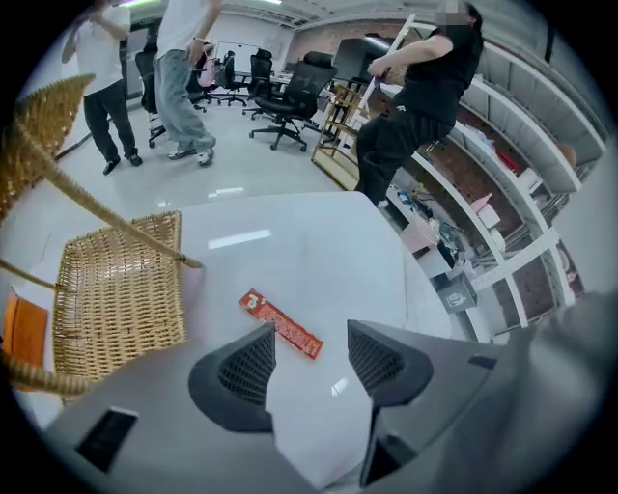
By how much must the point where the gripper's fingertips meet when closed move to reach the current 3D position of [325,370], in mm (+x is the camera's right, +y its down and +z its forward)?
(10, 106, 51)

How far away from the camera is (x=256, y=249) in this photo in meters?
0.216

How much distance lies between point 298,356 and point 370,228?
31.8 cm

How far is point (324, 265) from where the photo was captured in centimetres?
24.7

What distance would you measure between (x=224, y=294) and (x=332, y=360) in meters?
0.169

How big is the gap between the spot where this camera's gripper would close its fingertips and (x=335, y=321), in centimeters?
11.0

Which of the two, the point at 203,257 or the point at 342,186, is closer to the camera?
the point at 203,257

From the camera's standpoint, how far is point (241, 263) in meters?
0.196

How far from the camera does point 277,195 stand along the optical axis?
0.961 feet

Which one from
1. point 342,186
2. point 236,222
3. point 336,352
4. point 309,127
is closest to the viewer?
point 336,352

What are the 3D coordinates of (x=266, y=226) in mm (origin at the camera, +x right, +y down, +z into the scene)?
(-81, -42, 244)

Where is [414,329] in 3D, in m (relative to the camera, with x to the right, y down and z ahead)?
(0.210, 0.164, 0.242)

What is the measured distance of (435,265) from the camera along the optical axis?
2.924ft

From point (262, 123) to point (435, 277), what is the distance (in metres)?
2.947

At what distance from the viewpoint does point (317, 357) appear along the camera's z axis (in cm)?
16.7

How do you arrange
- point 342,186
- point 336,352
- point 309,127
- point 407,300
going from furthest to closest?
point 309,127 > point 342,186 > point 407,300 > point 336,352

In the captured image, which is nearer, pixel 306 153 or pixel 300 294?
pixel 300 294

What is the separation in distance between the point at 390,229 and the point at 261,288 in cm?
37.4

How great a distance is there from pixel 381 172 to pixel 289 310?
80.0 centimetres

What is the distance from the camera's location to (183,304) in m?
0.140

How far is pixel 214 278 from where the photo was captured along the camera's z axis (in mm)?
172

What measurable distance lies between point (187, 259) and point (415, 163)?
86.34 inches

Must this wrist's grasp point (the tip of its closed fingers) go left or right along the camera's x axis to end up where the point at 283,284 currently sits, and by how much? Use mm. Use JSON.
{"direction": "left", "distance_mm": 50}

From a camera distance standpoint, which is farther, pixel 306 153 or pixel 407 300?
pixel 306 153

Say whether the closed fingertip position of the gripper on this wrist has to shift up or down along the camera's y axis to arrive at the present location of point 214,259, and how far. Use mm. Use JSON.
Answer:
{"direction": "up", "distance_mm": 41}

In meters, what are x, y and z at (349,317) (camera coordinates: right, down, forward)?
(0.057, 0.106, 0.213)

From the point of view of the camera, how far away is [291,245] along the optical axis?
0.243 m
